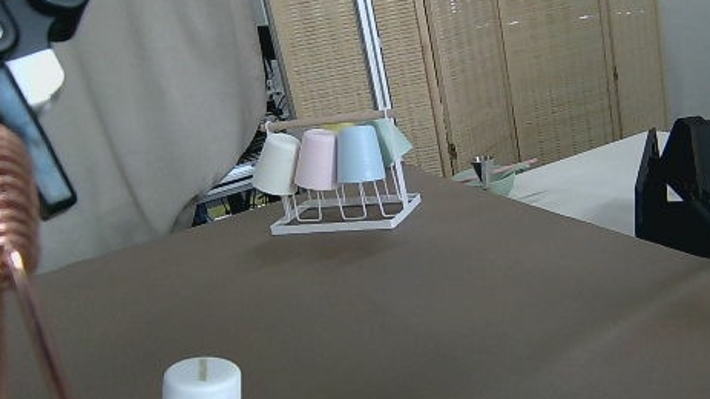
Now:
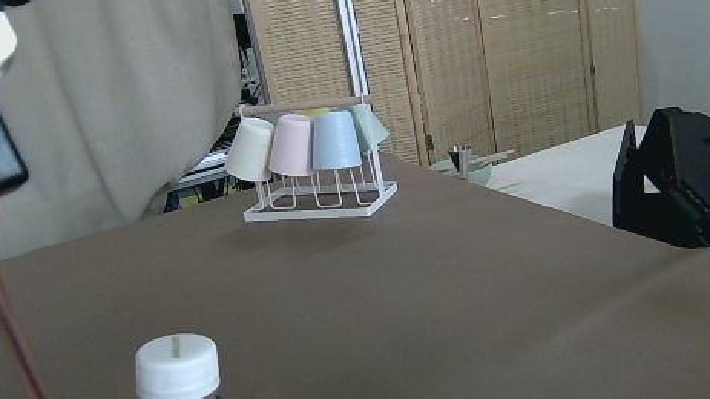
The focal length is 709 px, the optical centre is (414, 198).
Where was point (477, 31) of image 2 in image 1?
[499, 40]
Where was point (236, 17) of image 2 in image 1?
[261, 30]
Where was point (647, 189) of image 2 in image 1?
[670, 197]
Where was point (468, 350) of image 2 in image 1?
[491, 362]
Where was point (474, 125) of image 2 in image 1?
[497, 133]
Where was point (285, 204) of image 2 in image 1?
[311, 217]
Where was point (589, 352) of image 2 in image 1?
[611, 364]
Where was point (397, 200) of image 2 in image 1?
[421, 212]
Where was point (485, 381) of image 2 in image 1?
[508, 393]
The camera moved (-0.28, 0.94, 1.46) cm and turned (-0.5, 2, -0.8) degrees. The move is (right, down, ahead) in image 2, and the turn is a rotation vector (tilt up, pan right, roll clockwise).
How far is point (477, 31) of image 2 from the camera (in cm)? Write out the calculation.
In image 1: (499, 40)
Lens distortion: small
Without the rotation = (499, 40) rotated by (0.5, -2, 0.8) degrees = (476, 35)
Shift in y = 35 - 31 = 4 px, too small to triangulate
Estimated depth: about 219.5 cm
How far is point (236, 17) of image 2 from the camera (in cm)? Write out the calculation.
In image 1: (261, 30)
Lens distortion: small
Without the rotation = (261, 30) rotated by (0.5, -2, 0.8) degrees = (237, 20)
Shift in y = 20 - 17 = 3 px, too small to triangulate
Estimated depth: about 195.1 cm
